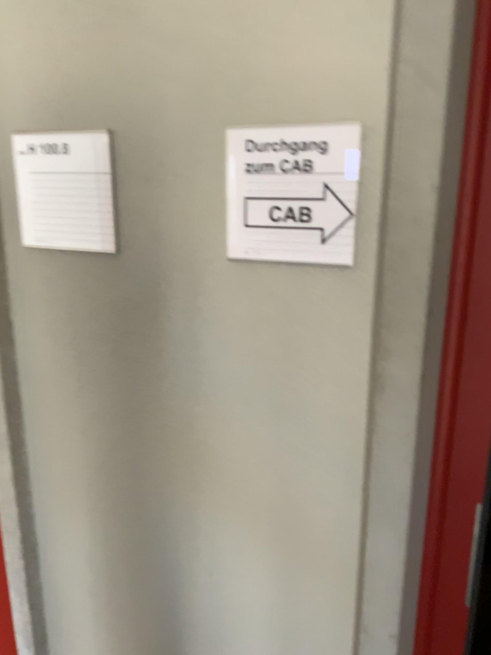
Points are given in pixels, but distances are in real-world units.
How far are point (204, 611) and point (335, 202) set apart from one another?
87 centimetres

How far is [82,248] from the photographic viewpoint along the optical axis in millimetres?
1010

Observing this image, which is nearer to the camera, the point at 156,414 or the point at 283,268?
the point at 283,268

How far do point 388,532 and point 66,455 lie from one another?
0.68m

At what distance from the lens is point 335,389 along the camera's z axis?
2.96 ft

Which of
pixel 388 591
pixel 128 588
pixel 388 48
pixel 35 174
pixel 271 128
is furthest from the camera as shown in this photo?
pixel 128 588

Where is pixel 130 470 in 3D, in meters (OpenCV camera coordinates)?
(-0.23, 0.31, 1.11)

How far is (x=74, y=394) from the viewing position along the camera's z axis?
1111mm

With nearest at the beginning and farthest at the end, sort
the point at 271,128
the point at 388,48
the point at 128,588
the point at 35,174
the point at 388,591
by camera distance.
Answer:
the point at 388,48, the point at 271,128, the point at 388,591, the point at 35,174, the point at 128,588

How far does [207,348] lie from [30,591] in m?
0.80

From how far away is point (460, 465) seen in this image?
0.94m

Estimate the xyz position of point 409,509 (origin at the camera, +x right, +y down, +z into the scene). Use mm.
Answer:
(272, 311, 889)

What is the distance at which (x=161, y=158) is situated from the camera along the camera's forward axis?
0.92 meters

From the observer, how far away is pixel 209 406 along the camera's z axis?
1.00m

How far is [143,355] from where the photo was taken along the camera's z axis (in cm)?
103

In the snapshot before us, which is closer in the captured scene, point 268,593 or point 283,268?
point 283,268

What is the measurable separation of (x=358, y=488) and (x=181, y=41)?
795mm

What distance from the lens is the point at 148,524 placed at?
1.12 metres

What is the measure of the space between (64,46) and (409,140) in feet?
2.03

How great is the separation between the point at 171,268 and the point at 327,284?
0.93ft

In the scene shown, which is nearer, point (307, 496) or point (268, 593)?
point (307, 496)

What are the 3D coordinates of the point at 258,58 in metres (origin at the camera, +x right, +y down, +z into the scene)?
(0.02, -0.40, 0.82)

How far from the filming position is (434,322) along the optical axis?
0.83 meters
